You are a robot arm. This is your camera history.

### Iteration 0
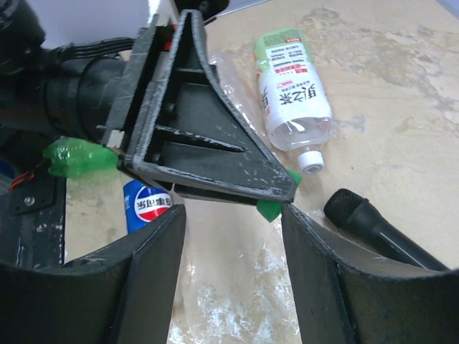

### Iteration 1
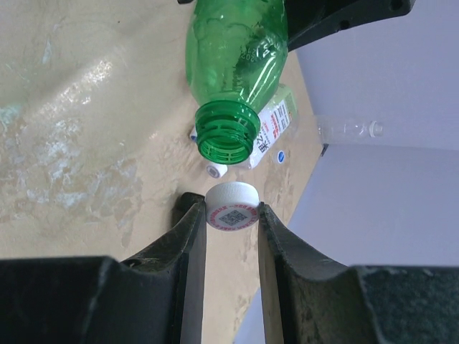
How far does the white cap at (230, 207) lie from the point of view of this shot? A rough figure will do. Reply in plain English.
0.14 m, roughly.
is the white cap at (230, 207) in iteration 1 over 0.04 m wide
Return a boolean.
false
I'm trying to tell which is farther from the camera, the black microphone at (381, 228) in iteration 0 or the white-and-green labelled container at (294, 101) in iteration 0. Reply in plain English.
The white-and-green labelled container is further.
